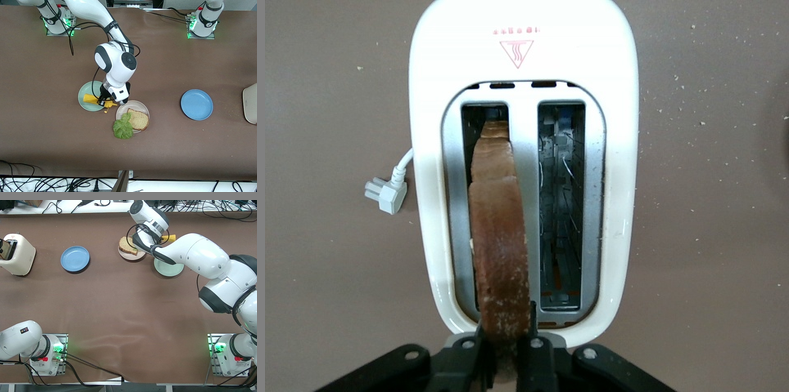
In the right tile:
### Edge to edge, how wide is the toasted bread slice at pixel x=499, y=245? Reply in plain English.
I'd put it at 19mm.

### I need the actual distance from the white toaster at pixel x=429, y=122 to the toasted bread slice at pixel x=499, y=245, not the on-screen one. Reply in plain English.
The distance is about 90mm.

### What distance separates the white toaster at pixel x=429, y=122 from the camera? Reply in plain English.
168mm from the camera.

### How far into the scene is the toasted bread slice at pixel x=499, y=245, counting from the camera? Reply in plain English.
About 114mm from the camera.

